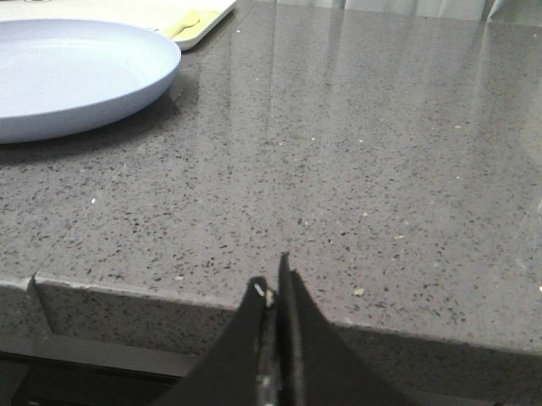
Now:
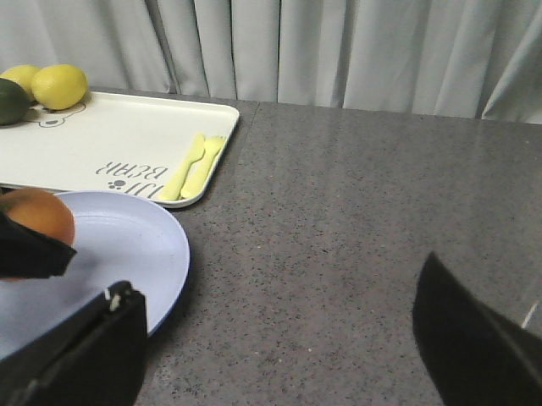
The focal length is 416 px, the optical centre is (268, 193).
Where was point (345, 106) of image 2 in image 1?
[347, 7]
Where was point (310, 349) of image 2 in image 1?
[313, 140]
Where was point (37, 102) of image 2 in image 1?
out of view
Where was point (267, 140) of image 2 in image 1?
[265, 22]
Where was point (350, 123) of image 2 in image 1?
[352, 18]
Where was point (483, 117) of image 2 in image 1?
[489, 20]
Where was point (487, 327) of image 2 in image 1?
on the gripper
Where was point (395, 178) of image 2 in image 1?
[400, 49]
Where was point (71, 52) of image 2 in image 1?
out of view
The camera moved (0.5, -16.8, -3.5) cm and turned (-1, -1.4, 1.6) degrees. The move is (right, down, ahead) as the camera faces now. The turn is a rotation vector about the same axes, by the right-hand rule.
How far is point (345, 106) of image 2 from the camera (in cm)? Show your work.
In image 1: (347, 7)
Lens distortion: small
Without the rotation = (347, 7) rotated by (1, 1.4, -1.6) degrees = (353, -5)
Disparity in y = -5 − 106 = -111 px
Pixels from centre = -5 − 193 = -198 px
Depth = (focal length × move down − pixels from centre × move ahead) / disparity = (416 × (-16.8) − (-198) × (-3.5)) / (-111) = (-6988.8 − 693) / (-111) = -7681.8 / (-111) = 69.2 cm
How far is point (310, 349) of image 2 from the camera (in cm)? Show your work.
In image 1: (313, 140)
Lens distortion: small
Without the rotation = (313, 140) rotated by (1, 1.4, -1.6) degrees = (322, 131)
Disparity in y = 131 − 349 = -218 px
Pixels from centre = 131 − 193 = -62 px
Depth = (focal length × move down − pixels from centre × move ahead) / disparity = (416 × (-16.8) − (-62) × (-3.5)) / (-218) = (-6988.8 − 217) / (-218) = -7205.8 / (-218) = 33.1 cm
